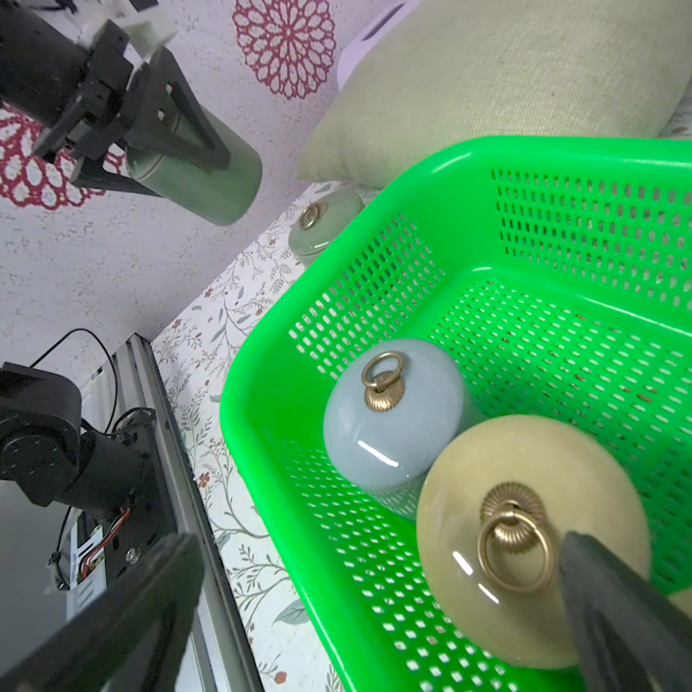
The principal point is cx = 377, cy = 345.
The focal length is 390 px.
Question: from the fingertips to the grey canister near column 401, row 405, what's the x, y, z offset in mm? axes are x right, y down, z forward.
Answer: (10, -21, 93)

